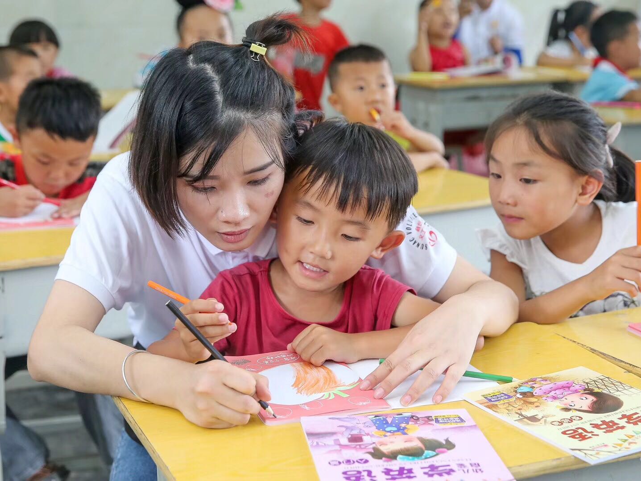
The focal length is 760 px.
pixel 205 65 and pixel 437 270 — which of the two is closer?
pixel 205 65

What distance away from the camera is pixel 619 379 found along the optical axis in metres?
1.07

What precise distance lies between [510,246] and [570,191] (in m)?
0.19

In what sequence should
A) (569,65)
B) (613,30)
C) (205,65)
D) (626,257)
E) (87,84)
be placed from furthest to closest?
1. (569,65)
2. (613,30)
3. (87,84)
4. (626,257)
5. (205,65)

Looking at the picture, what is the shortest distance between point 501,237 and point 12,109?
246 centimetres

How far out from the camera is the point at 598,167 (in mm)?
1570

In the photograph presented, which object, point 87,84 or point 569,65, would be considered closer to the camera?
point 87,84

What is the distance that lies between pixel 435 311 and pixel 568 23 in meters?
5.88

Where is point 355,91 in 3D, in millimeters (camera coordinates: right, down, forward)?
(138, -585, 2985)

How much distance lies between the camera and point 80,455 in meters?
2.37

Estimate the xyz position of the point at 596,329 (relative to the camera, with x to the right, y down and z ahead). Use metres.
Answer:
(0.47, 0.15, 1.30)

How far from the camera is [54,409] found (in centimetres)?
268

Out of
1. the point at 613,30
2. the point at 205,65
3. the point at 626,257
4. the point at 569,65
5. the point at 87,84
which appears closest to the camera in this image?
the point at 205,65

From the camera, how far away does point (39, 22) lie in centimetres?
492

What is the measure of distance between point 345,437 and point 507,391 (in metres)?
0.27

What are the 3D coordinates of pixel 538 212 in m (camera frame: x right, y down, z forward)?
(0.44, -0.06, 1.55)

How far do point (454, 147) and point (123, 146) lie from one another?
2.71 metres

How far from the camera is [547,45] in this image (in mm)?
6737

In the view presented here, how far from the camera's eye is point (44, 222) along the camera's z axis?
206cm

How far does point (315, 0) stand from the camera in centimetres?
455

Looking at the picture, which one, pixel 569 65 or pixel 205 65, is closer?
pixel 205 65

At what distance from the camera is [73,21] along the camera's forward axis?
5.77m

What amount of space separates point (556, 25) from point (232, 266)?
5926 millimetres
